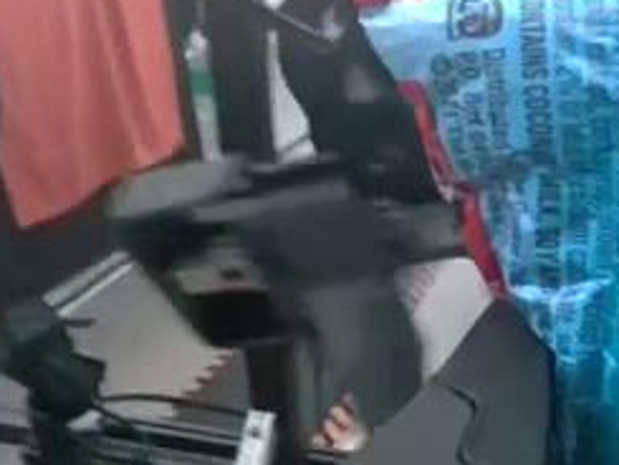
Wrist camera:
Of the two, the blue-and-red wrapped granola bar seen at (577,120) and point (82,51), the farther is point (82,51).
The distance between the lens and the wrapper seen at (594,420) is 7.8cm.
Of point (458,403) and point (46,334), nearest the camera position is point (458,403).
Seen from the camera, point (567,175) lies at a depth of 7.7cm.
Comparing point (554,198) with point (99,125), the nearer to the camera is point (554,198).
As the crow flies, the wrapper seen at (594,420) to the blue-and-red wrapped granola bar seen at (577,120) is 3.0cm.
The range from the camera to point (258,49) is 61.7cm.
